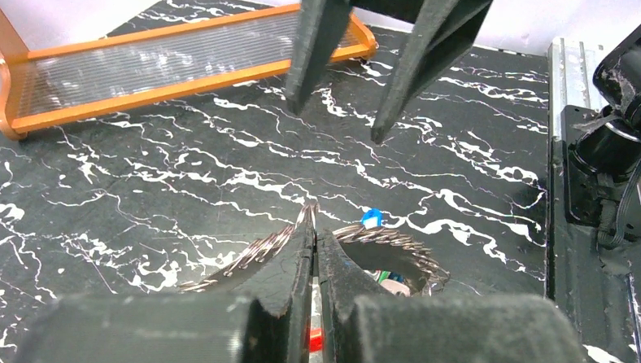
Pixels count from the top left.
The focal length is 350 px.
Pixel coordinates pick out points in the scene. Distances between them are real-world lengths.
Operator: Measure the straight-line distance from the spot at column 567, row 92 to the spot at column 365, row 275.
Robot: 0.554 metres
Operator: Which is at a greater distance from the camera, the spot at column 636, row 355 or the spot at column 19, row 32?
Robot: The spot at column 19, row 32
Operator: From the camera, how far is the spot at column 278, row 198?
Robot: 0.374 metres
